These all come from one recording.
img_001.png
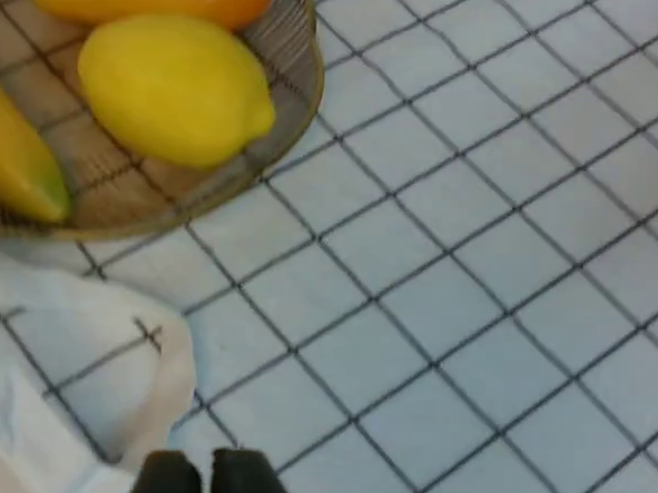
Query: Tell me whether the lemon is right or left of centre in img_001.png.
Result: Left.
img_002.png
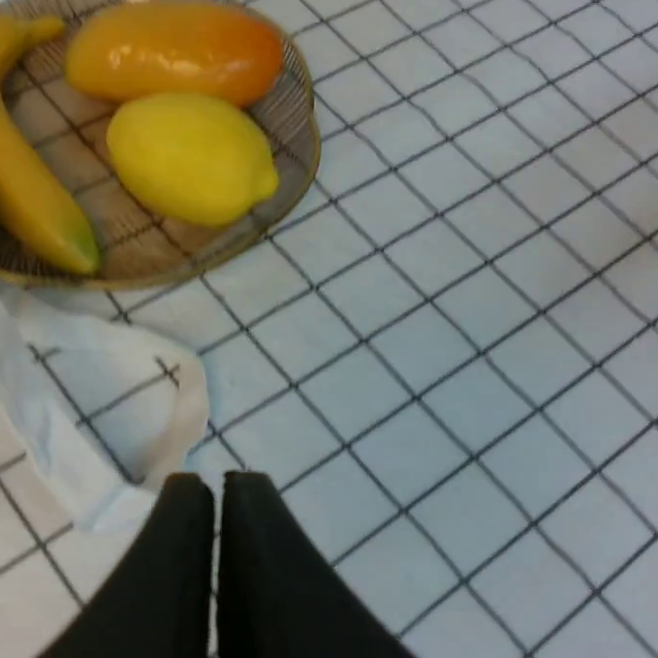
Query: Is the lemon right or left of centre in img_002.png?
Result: Left.
